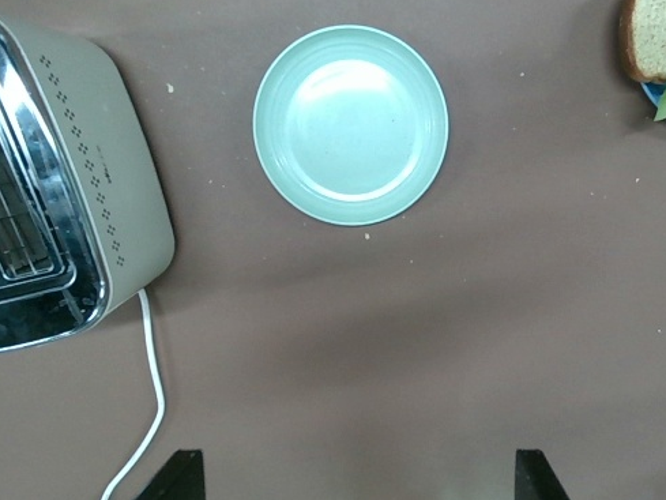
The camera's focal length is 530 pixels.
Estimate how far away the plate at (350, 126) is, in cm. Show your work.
True size ~ 19.8 cm
Opposite edges: (350, 26), (350, 224)
Size in the image = 224 - 26 = 198 px
Distance = focal length * true size / size in the image = 530 * 19.8 / 198 = 53.0 cm
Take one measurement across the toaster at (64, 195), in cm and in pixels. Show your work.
True size ~ 25.0 cm
Opposite edges: (64, 34), (64, 335)
Size in the image = 335 - 34 = 301 px
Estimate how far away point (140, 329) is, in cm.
59.8
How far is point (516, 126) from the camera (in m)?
0.574
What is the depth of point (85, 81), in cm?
43.9
